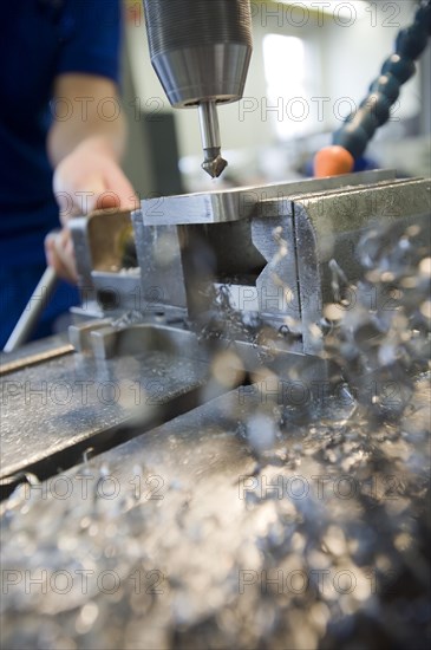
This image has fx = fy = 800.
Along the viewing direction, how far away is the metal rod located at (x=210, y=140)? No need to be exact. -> Approximately 58 cm.
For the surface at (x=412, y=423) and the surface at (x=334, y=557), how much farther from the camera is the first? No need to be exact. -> Approximately 7 cm.
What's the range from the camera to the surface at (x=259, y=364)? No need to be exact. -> Approximately 58 cm.
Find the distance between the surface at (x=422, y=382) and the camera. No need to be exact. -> Approximately 53 cm.
